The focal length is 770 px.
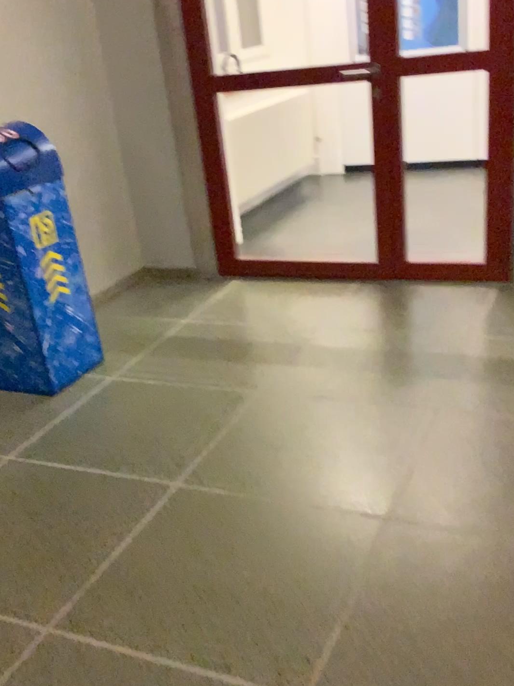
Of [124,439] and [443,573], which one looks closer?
[443,573]

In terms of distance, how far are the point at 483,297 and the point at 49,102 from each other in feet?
7.81

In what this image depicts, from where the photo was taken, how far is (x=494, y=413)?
9.06 ft

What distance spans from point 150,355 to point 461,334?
1.43m

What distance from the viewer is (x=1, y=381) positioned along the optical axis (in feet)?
10.9

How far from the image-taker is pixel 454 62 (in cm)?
365

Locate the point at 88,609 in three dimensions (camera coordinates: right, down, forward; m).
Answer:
(-0.45, 0.71, 2.03)

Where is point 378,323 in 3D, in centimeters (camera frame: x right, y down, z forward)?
(59, -10, 371)

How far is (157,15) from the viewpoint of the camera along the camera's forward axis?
408cm

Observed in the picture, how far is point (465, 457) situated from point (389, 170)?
1796 mm

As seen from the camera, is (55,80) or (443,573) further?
(55,80)

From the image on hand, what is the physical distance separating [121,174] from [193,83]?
728mm

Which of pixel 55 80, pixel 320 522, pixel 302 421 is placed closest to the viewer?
pixel 320 522

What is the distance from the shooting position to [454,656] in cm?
174

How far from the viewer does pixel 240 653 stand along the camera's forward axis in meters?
1.83

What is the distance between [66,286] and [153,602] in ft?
5.62

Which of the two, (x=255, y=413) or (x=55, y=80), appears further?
(x=55, y=80)

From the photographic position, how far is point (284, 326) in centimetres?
379

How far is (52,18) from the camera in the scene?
3.90 m

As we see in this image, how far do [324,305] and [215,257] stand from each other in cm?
76

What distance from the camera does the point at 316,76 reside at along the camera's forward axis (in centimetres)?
398

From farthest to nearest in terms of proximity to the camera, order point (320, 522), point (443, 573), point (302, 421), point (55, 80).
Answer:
point (55, 80), point (302, 421), point (320, 522), point (443, 573)

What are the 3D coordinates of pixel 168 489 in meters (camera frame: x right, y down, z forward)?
(-0.29, 0.48, 2.51)
